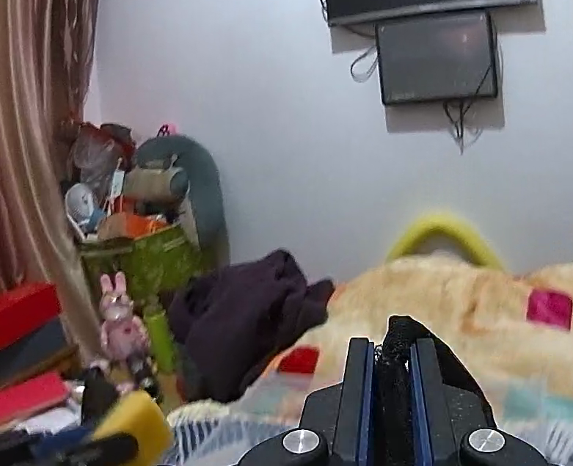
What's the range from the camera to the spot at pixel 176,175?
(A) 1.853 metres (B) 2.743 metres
(A)

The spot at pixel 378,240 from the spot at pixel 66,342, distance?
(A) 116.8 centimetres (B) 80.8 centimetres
(A)

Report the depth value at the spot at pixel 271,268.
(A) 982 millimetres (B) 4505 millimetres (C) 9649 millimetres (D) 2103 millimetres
(A)

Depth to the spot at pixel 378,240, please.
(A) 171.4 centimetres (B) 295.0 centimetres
(A)

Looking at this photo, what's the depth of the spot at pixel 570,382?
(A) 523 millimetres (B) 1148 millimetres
(A)

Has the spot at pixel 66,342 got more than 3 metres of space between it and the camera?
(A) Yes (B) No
(B)

